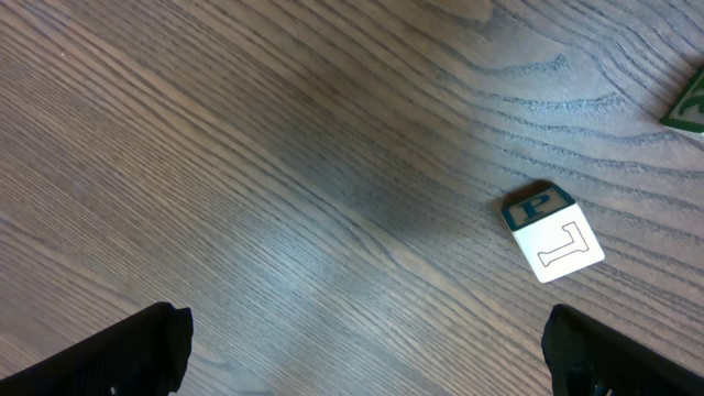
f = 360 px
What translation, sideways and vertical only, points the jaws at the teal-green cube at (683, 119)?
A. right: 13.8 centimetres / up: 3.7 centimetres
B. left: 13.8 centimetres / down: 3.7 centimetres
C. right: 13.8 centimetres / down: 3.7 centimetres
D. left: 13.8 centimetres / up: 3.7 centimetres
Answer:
A. right: 13.8 centimetres / up: 3.7 centimetres
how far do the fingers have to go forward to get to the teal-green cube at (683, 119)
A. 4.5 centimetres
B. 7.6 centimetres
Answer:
B. 7.6 centimetres
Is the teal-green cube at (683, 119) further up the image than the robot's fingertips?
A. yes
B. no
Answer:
A. yes
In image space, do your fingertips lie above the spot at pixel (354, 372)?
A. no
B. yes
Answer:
B. yes
